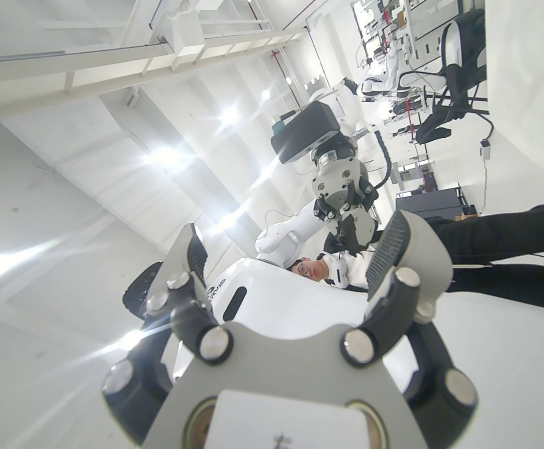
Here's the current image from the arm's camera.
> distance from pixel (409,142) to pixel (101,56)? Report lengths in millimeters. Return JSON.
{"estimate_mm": 7150}
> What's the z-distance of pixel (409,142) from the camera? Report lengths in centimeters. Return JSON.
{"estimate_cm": 546.5}
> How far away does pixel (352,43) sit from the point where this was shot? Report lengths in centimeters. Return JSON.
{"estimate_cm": 521.5}
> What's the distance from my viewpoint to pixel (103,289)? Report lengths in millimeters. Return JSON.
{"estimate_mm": 4170}
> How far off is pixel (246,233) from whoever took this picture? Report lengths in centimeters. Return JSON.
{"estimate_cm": 624.9}
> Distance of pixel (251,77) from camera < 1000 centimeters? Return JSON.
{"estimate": true}
